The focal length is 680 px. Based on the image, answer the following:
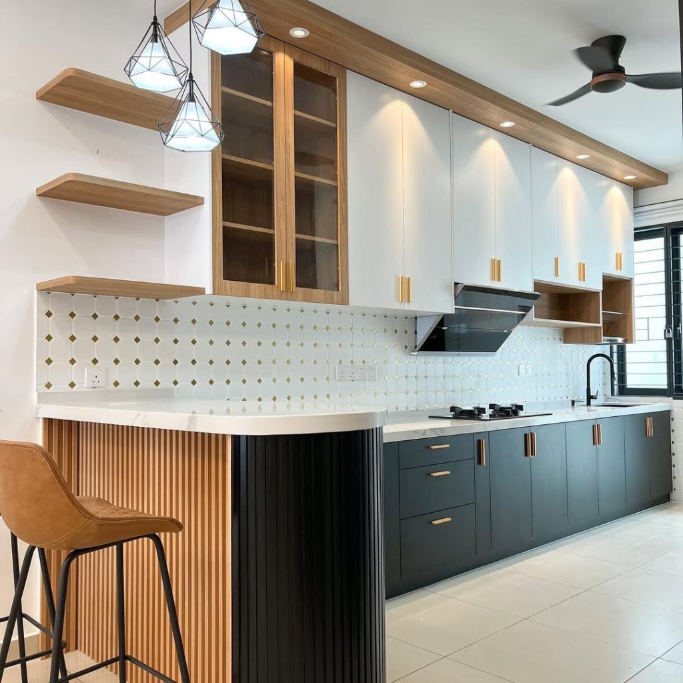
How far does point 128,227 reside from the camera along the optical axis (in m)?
2.96

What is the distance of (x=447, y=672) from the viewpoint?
8.05 ft

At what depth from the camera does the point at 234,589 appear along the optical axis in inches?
72.9

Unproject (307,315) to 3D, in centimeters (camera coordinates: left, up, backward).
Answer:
(18, 14, -362)

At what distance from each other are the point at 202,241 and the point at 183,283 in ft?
0.72

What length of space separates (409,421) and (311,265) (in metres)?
1.16

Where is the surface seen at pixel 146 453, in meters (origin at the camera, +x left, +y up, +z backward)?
(0.66, -0.38, -2.29)

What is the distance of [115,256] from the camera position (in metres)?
2.91

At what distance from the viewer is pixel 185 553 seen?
2.09 metres

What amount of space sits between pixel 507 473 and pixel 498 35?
2.29 meters

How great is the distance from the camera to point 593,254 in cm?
509

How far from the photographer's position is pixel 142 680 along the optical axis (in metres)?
2.24

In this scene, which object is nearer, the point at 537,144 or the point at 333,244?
the point at 333,244

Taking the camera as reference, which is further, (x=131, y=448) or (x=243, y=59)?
(x=243, y=59)

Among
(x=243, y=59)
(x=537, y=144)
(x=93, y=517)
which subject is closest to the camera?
(x=93, y=517)

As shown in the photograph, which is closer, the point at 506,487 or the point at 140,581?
the point at 140,581

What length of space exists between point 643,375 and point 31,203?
5002 mm

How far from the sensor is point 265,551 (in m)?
1.87

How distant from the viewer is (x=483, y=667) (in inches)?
98.0

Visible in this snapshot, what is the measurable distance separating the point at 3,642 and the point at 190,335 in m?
1.51

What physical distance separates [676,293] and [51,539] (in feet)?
17.5

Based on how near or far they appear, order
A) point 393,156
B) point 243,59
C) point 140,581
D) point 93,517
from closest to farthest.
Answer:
1. point 93,517
2. point 140,581
3. point 243,59
4. point 393,156

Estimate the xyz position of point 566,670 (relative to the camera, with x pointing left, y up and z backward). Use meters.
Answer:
(-0.81, -1.19, -2.45)
